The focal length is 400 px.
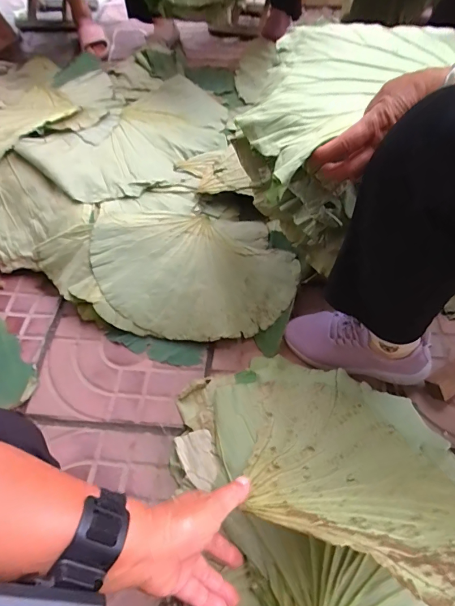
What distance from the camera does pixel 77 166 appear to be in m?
0.841

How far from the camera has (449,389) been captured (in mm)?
615

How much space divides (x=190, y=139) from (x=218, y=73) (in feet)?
1.345

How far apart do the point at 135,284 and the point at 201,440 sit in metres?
0.311

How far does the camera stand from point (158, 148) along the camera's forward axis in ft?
2.893

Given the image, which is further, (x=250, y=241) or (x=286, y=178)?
(x=250, y=241)

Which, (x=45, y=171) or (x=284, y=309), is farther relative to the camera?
(x=45, y=171)

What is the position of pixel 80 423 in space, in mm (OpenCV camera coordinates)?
(-242, 198, 654)

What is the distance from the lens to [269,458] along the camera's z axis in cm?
47.5

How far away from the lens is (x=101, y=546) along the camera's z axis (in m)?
0.265

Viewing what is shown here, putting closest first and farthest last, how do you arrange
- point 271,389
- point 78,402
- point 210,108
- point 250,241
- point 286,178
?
point 286,178
point 271,389
point 78,402
point 250,241
point 210,108

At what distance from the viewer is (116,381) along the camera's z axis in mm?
694

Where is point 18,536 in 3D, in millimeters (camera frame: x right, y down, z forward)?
(-128, 143, 243)

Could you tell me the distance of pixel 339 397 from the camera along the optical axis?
0.572 metres

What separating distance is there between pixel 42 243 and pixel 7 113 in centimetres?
43.7

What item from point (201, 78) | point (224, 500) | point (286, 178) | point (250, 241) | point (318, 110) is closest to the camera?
point (224, 500)

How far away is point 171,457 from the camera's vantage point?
23.77 inches

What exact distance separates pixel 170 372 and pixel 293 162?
0.426 m

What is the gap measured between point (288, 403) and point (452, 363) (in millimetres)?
287

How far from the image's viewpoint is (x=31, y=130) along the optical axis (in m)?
0.872

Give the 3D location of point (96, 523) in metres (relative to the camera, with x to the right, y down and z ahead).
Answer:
(-0.088, 0.147, 0.266)

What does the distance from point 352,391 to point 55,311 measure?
0.578m
